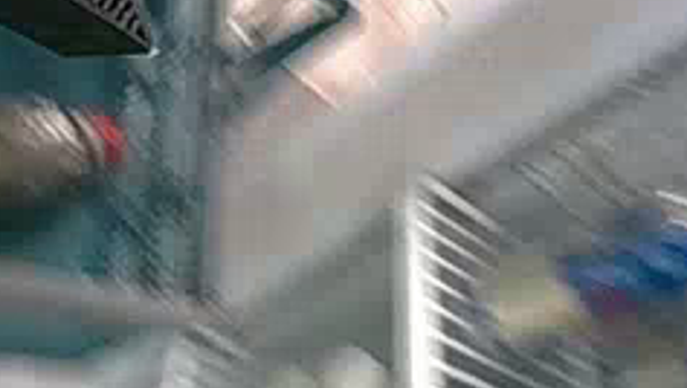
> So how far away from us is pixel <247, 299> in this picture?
526 millimetres
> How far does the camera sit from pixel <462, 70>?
345 millimetres
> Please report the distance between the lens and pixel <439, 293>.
344 millimetres
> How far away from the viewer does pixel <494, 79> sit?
347 millimetres
